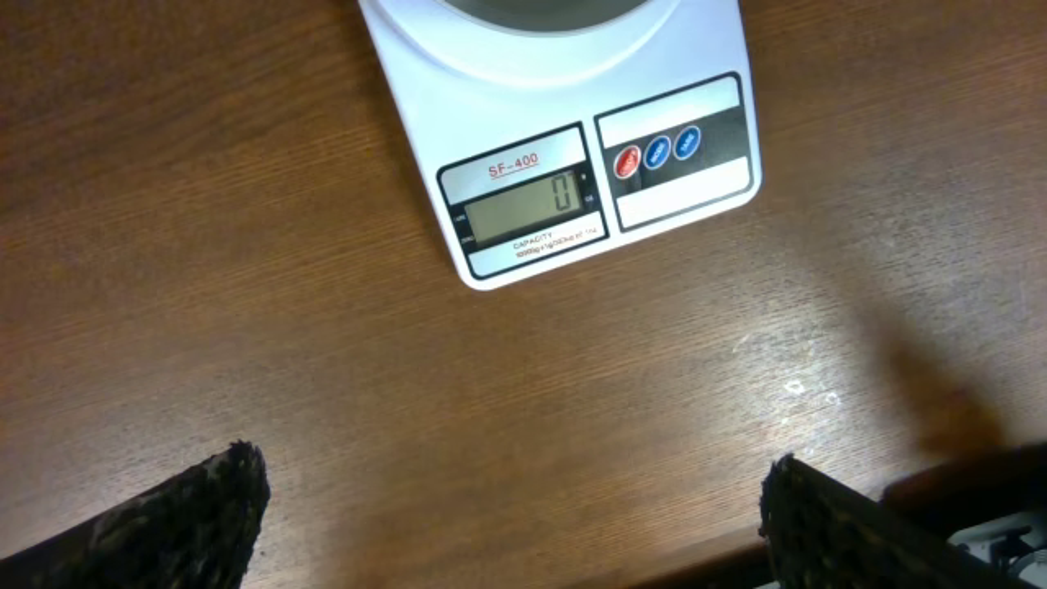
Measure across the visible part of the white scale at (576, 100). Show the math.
Real span ~ 15.2 cm
Opposite edges: (412, 149), (744, 41)
Span in pixels = sqrt((744 - 412)**2 + (149 - 41)**2) = 349 px
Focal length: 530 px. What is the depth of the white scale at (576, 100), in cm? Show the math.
Distance = focal length * real span / span in pixels = 530 * 15.2 / 349 = 23.1 cm
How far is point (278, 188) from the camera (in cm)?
25.0
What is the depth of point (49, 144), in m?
0.236
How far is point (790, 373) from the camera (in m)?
0.301
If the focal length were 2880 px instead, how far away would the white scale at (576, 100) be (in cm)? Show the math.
Distance = focal length * real span / span in pixels = 2880 * 15.2 / 349 = 125.4 cm
